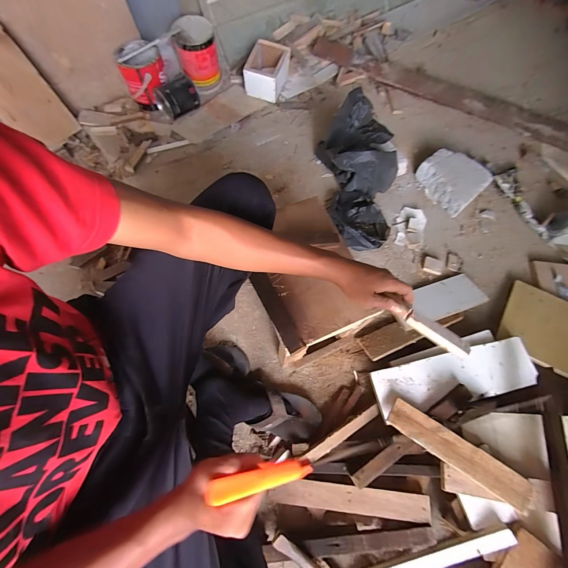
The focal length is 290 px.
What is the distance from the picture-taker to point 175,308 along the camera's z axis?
1.577 ft

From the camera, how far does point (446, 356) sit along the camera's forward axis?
0.732 meters

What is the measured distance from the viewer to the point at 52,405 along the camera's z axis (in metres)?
0.258

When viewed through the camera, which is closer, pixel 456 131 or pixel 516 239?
pixel 516 239

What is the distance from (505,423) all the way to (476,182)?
701mm

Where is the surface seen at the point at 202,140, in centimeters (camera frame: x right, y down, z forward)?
(-28.5, -50.3, 102.8)

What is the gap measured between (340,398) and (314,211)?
0.457 metres

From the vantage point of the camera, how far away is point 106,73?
1.024 metres

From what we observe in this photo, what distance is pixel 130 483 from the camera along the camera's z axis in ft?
1.207

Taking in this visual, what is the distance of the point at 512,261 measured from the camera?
0.899 meters

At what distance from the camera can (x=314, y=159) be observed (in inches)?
40.93

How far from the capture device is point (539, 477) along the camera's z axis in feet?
1.984

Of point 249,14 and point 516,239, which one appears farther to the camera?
point 249,14

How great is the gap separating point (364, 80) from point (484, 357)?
3.672 ft

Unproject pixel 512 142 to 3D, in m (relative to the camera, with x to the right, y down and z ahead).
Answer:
(0.858, -0.531, 1.099)

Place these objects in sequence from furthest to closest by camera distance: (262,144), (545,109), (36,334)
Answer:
(545,109) > (262,144) > (36,334)

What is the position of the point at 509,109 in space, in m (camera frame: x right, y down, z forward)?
(0.880, -0.679, 1.141)

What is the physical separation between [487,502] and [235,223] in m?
0.738

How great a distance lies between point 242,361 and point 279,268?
1.301 ft

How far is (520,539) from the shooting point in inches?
22.32

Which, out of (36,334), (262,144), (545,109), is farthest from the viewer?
(545,109)

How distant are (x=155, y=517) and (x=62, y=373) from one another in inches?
7.65

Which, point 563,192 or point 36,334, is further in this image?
point 563,192
